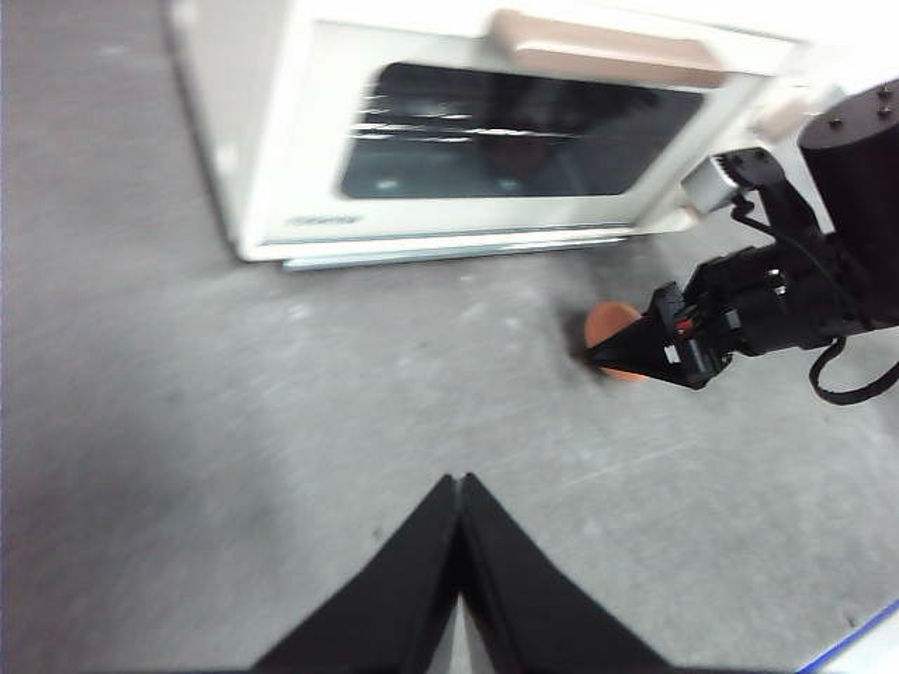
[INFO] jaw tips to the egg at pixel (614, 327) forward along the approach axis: 31.2 centimetres
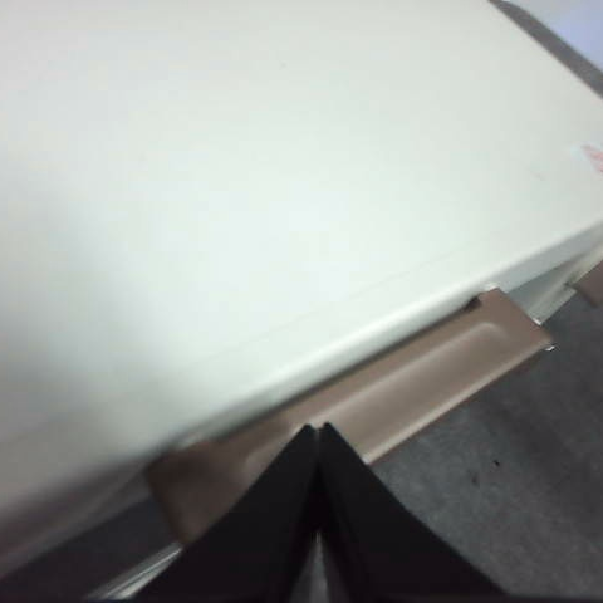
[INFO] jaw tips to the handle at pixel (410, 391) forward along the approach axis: 4.6 centimetres
